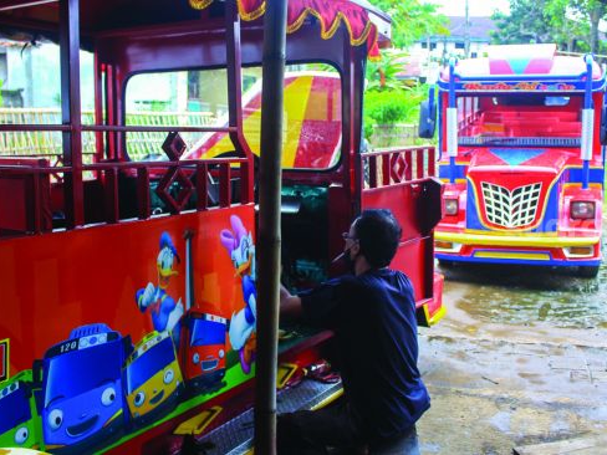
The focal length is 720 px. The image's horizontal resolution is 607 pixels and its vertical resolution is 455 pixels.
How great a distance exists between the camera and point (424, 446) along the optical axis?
4032mm

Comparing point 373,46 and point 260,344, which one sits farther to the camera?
point 373,46

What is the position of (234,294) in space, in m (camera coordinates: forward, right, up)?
(3.15, -0.30, -0.29)

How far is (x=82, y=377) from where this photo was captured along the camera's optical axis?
2427mm

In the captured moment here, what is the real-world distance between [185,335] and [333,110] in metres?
2.72

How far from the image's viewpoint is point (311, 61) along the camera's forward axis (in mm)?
4547

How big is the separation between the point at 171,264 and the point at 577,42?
1135 inches

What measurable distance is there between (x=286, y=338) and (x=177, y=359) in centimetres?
106

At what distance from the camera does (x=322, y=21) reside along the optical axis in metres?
3.29

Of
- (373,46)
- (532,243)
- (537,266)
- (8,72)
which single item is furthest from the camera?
(8,72)

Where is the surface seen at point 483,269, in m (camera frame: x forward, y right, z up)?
(9.03, 2.27, -0.53)

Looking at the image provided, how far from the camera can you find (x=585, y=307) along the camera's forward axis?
715 cm

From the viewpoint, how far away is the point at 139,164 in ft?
8.67

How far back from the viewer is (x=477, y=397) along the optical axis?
476cm

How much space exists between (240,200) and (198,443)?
1.07 m

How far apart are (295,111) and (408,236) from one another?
1324 millimetres

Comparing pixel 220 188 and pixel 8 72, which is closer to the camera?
pixel 220 188

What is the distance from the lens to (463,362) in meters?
5.47

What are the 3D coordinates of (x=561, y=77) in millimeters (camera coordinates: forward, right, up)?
(8120, 2924, 1698)

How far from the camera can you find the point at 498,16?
32774mm

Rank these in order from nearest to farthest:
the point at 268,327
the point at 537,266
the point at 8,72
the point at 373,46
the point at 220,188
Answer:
1. the point at 268,327
2. the point at 220,188
3. the point at 373,46
4. the point at 537,266
5. the point at 8,72

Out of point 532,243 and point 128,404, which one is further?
point 532,243

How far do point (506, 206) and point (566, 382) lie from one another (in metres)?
3.29
